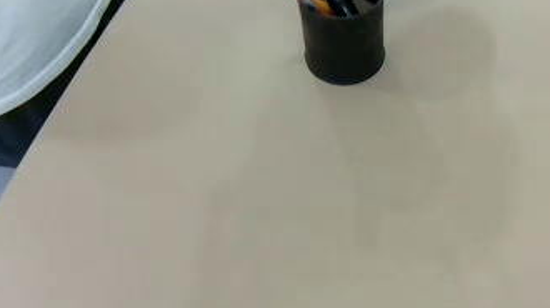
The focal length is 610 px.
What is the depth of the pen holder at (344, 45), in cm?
55.7
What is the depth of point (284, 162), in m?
0.563
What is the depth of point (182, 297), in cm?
51.8
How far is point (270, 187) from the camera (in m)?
0.554
